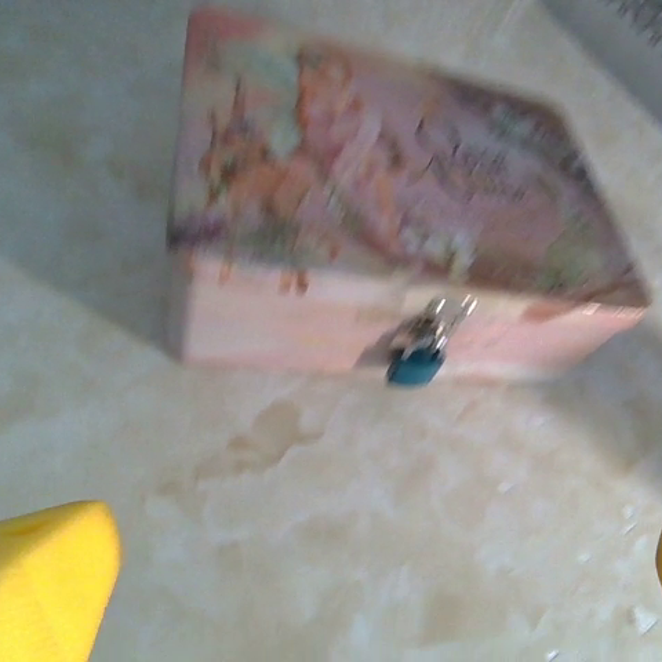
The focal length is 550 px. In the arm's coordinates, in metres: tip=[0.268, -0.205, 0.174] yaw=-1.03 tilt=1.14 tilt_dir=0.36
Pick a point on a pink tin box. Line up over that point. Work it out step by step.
Pink tin box: at (357, 185)
Spot straight below the gripper: (237, 648)
Offset right in the image ≈ 0.009 m
Offset up in the image ≈ 0.180 m
Image right, in the arm's axes = (cos(yaw), sin(yaw)) = (cos(-1.03), sin(-1.03)) = (0.515, -0.857)
Image up, in the arm's axes = (-sin(yaw), cos(yaw)) = (0.857, 0.515)
Move = offset right · image right + offset up · image up = 0.009 · (0.515, -0.857) + 0.180 · (0.857, 0.515) = (0.159, 0.085) m
Goal = tip + move = (0.268, -0.205) + (0.159, 0.085) = (0.427, -0.120) m
Length of the move = √(0.159² + 0.085²) = 0.180 m
Already lined up (within 0.02 m)? 0.180 ≥ 0.02, so no
